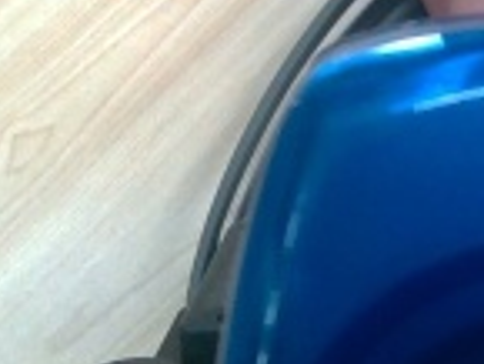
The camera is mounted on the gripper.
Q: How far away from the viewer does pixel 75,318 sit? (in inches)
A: That's 9.8 inches.
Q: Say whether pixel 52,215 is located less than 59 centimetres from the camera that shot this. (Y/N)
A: Y
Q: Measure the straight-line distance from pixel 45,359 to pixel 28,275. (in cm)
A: roughly 2.9 centimetres
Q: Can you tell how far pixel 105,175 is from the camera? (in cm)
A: 25.9 centimetres or so.
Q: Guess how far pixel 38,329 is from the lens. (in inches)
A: Around 9.9 inches.
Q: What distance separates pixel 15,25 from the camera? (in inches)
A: 10.9 inches or so.
